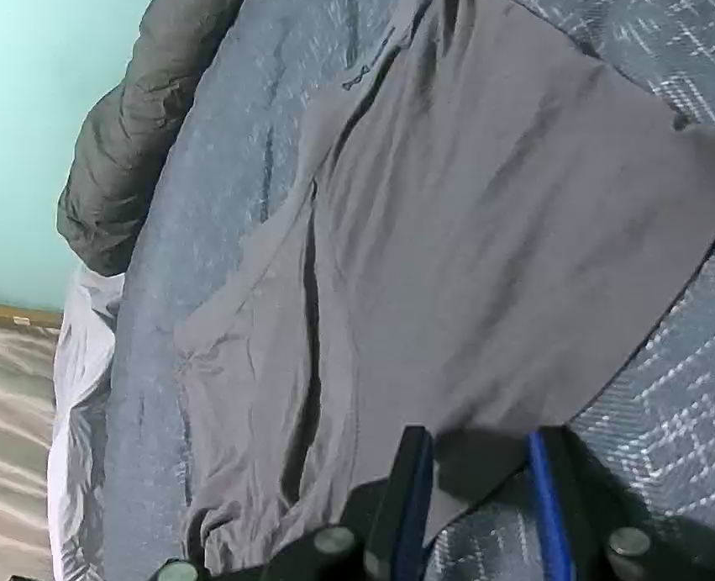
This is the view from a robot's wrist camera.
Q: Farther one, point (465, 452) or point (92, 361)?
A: point (92, 361)
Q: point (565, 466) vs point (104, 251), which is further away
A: point (104, 251)
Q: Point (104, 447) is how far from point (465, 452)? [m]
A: 1.225
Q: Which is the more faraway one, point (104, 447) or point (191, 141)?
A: point (104, 447)
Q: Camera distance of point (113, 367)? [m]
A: 1.126
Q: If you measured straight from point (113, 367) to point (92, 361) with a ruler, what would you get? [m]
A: 0.173
